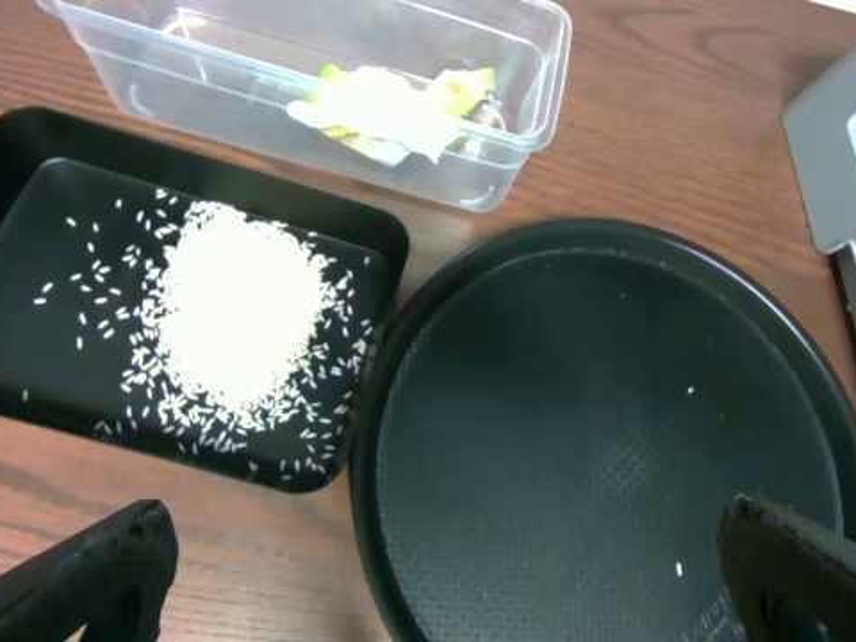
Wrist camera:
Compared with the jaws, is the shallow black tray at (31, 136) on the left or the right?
left
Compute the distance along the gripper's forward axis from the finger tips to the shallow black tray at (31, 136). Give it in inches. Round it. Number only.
13
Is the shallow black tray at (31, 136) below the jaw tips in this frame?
no
